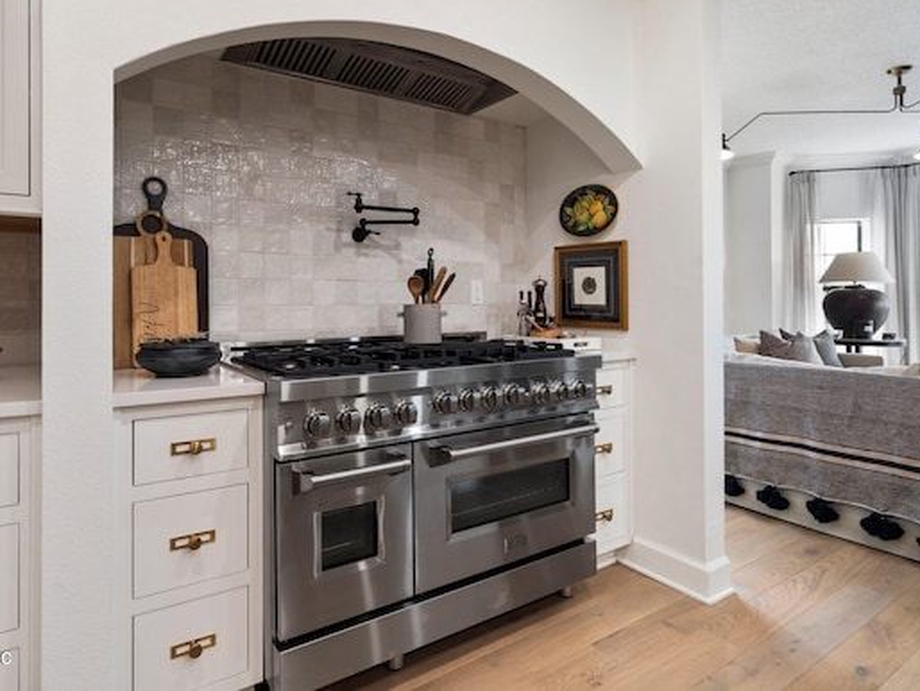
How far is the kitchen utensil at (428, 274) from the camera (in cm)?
243.6
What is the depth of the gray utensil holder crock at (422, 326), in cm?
217.6
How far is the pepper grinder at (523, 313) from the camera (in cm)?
271.1
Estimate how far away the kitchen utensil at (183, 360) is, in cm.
152.7
